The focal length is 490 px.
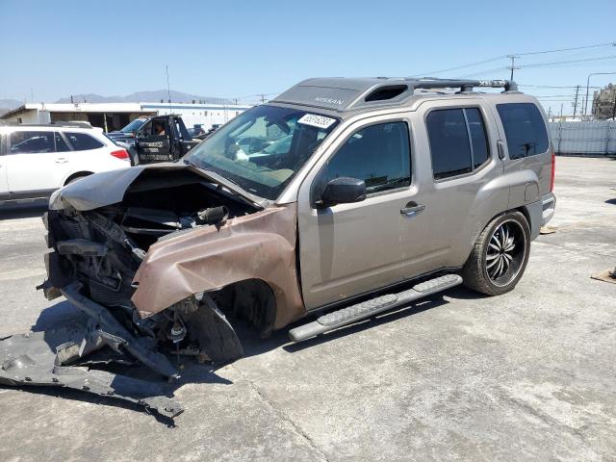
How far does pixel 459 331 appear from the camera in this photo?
14.1 feet

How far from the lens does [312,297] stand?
12.2ft

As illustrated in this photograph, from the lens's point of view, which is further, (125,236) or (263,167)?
(263,167)

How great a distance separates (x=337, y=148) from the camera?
3734 mm

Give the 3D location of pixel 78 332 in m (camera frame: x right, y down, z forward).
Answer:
(-1.72, 0.76, 3.68)

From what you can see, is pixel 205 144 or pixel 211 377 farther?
pixel 205 144

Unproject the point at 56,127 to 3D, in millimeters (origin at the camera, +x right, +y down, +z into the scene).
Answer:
(-5154, -2119, 10062)

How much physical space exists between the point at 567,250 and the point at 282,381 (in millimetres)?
5201

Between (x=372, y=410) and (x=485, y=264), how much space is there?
2.31 metres

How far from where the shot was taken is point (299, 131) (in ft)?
13.3

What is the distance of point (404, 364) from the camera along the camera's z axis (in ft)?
12.3

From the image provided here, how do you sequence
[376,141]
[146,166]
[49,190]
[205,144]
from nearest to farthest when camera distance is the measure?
[146,166]
[376,141]
[205,144]
[49,190]

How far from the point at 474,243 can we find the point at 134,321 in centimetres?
316

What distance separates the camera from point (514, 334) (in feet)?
14.0

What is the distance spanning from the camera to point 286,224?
3471mm

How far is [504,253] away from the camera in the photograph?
16.8 ft

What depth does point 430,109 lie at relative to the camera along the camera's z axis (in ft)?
14.2

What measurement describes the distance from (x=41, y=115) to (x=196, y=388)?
46.4 meters

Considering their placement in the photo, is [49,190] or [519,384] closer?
[519,384]

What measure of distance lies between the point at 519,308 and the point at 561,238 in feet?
11.4

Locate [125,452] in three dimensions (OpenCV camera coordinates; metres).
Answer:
(-1.03, 1.25, 2.77)

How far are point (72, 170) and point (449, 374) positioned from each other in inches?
345

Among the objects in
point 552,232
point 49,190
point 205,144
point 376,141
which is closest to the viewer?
point 376,141
